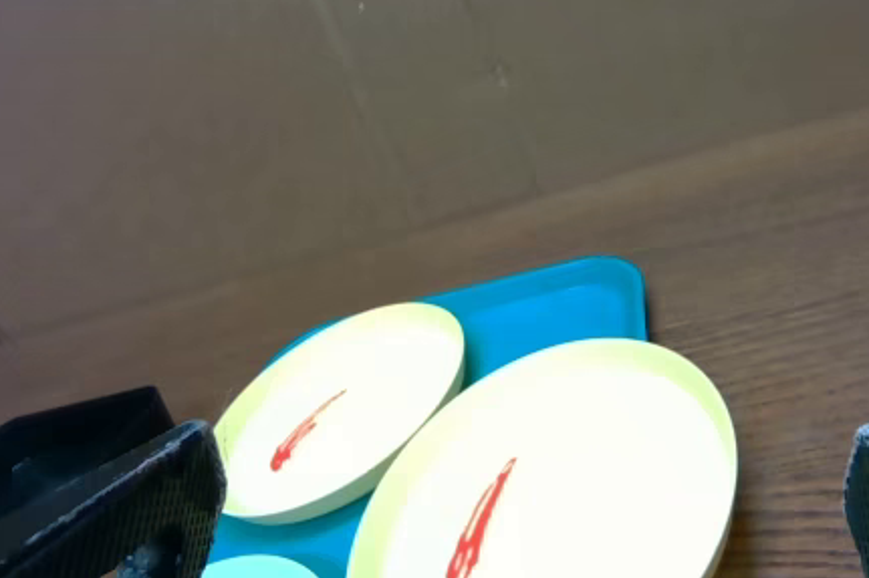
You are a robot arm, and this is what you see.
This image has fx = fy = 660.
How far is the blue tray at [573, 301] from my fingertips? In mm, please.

373 mm

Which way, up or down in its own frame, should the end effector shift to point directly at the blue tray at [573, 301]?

down

